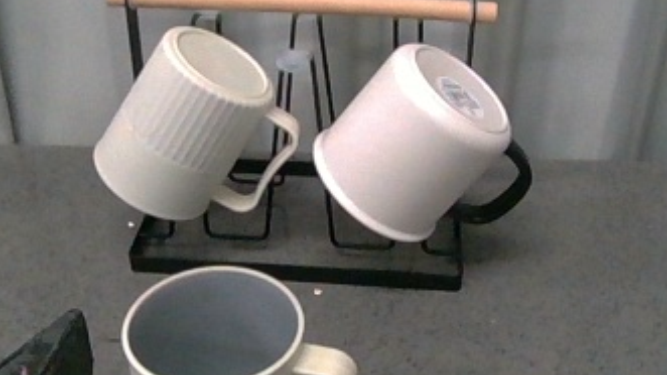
A curtain is lowered over the photo from its top edge. Which of the handle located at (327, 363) or the cup gets covered first?
the cup
To avoid crossing, the arm entering from the image's right edge should take which object, the cup or the handle?
the handle
If you extend the line from the handle through the cup beyond the cup, does it keep heading left or right horizontally?
left
If fog creeps into the image from the top edge, which of the cup or the handle is swallowed first?
the cup
